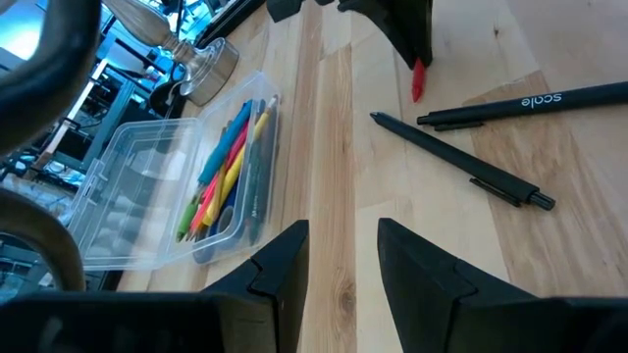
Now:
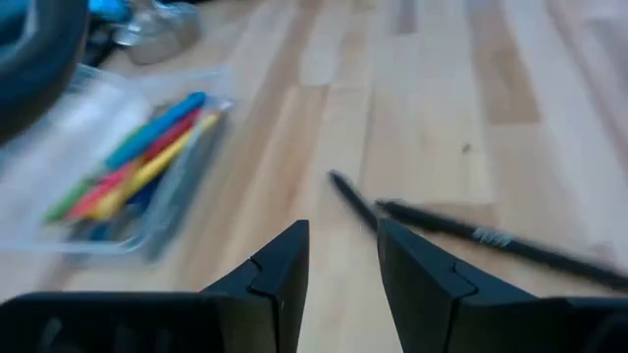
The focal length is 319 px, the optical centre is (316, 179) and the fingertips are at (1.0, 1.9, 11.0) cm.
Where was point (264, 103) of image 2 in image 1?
[302, 85]
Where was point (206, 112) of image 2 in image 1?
[257, 113]
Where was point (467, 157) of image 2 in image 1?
[500, 40]
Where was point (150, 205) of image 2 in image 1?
[236, 200]
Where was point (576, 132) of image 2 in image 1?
out of view
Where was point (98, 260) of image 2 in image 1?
[219, 254]
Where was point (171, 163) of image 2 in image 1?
[244, 164]
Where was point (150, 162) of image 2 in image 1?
[229, 169]
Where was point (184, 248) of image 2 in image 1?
[274, 225]
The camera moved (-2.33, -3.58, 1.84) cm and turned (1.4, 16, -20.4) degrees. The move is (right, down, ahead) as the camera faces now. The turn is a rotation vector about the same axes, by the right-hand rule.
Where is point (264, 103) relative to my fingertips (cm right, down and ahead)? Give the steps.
Same point in image 1: (302, 85)
Lens distortion: small
With the camera's turn undone = (302, 85) rotated by (-1.4, -16, 20.4) degrees = (246, 75)
Parallax in y = 75 - 103 = -28 px
Pixels from centre = 75 - 179 = -104 px
Depth = (focal length * move down - pixels from centre * move ahead) / parallax = (319 * (-3.58) - (-104) * 1.84) / (-28) = (-1142.02 - (-191.36)) / (-28) = -950.66 / (-28) = 34.0 cm
Right of the camera = (x - centre x) * depth / focal length = (264 - 316) * 34.0 / 319 = -5.5 cm
Down from the camera = (y - centre y) * depth / focal length = (103 - 179) * 34.0 / 319 = -8.1 cm
Offset = (right, down, depth) - fingertips = (-5.5, -8.1, 34.0) - (1.0, 1.9, 11.0) = (-6.5, -10.0, 23.0) cm
Between the fingers? no
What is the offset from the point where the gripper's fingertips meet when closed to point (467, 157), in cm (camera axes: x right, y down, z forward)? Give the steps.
Same point in image 1: (500, 40)
Lens distortion: small
With the camera's turn undone = (500, 40) rotated by (-1.4, -16, 20.4) degrees = (425, 114)
Parallax in y = 114 - 157 = -43 px
Pixels from centre = 114 - 179 = -65 px
Depth = (focal length * move down - pixels from centre * move ahead) / parallax = (319 * (-3.58) - (-65) * 1.84) / (-43) = (-1142.02 - (-119.6)) / (-43) = -1022.42 / (-43) = 23.8 cm
Right of the camera = (x - centre x) * depth / focal length = (467 - 316) * 23.8 / 319 = 11.3 cm
Down from the camera = (y - centre y) * depth / focal length = (157 - 179) * 23.8 / 319 = -1.6 cm
Offset = (right, down, depth) - fingertips = (11.3, -1.6, 23.8) - (1.0, 1.9, 11.0) = (10.3, -3.5, 12.8) cm
Between the fingers? no
